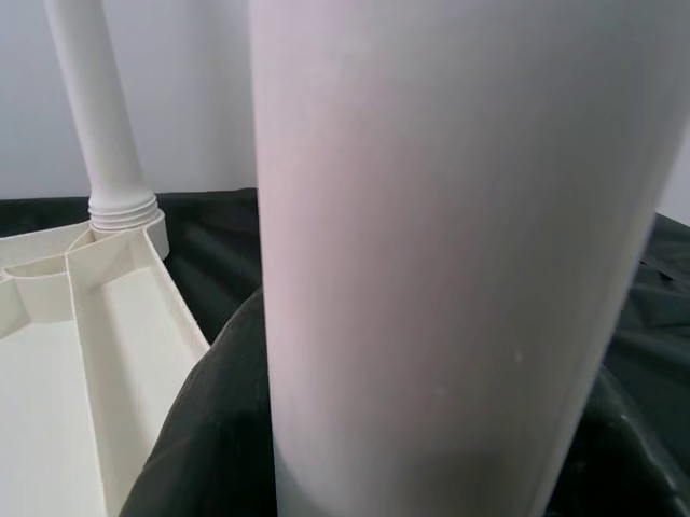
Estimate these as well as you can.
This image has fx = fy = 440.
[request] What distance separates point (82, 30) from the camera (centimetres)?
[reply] Approx. 29.1 centimetres
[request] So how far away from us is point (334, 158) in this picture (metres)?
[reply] Approx. 0.046 metres
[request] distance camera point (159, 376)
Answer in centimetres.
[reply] Approx. 23.9 centimetres
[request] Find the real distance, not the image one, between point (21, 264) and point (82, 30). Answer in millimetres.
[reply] Approx. 167 millimetres
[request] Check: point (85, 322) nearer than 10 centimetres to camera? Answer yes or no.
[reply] No
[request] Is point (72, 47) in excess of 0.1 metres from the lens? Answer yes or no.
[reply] Yes
